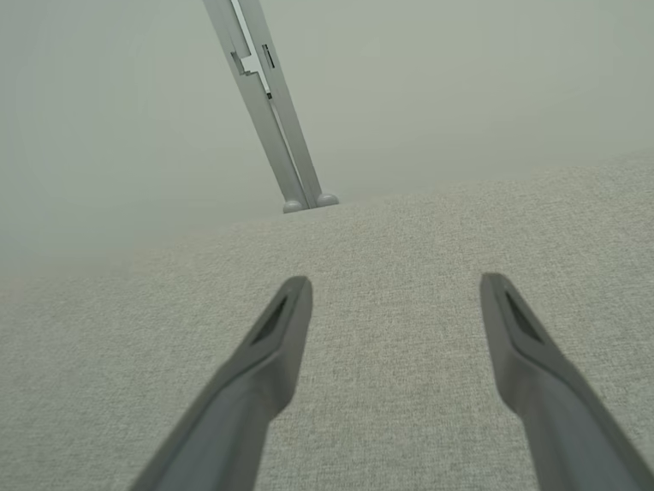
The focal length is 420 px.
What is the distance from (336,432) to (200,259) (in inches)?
9.93

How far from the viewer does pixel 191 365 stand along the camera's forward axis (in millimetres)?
286

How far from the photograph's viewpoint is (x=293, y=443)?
0.215 m

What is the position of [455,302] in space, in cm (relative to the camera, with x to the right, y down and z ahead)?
(8.2, 3.6, 26.1)

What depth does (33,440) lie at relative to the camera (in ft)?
0.900

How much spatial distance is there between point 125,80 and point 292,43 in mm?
282

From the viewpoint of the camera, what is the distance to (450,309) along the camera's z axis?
0.257m

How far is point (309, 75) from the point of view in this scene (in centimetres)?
68.3

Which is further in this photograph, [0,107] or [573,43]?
[0,107]

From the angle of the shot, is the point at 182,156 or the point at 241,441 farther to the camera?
the point at 182,156

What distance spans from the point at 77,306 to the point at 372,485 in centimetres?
33.3

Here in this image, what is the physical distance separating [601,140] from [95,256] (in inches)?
30.26

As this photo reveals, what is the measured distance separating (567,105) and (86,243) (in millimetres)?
946

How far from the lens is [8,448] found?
27.6 cm

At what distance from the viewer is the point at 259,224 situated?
0.448m

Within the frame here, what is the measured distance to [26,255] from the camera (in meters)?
0.954

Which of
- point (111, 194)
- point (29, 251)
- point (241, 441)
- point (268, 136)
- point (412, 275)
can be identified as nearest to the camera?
point (241, 441)

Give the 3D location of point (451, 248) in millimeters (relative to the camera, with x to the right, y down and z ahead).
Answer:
(95, 2, 312)

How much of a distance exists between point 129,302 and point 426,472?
0.970 ft

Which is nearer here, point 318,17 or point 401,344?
point 401,344

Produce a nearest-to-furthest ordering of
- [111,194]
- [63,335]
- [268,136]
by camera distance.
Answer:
1. [63,335]
2. [268,136]
3. [111,194]

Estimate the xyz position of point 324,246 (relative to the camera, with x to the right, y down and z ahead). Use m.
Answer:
(-0.001, 0.001, 0.368)

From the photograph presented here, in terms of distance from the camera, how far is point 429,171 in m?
0.740
